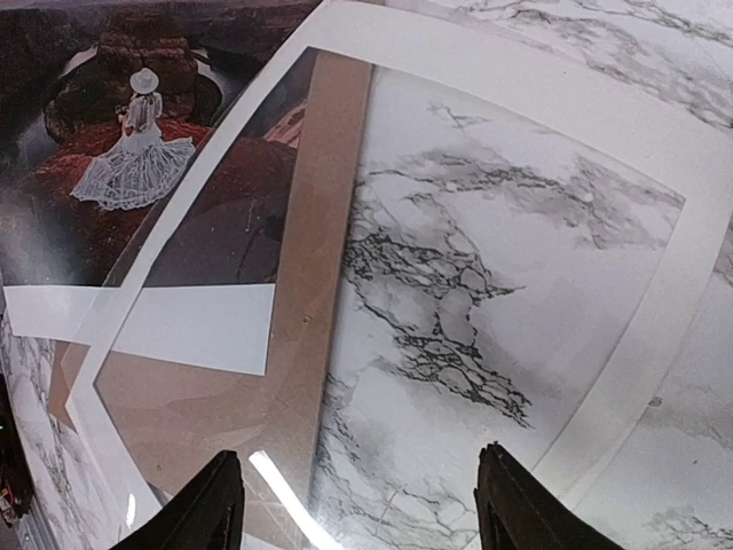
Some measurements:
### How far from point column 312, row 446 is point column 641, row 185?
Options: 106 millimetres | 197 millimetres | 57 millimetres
197 millimetres

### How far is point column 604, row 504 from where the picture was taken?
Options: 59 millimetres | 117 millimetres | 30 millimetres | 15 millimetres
117 millimetres

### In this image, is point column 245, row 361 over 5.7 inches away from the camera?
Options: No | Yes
Yes

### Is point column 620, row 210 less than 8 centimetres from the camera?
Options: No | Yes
No

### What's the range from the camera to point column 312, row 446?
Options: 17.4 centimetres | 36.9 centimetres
17.4 centimetres

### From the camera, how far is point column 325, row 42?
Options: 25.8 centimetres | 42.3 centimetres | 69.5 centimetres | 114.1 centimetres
25.8 centimetres

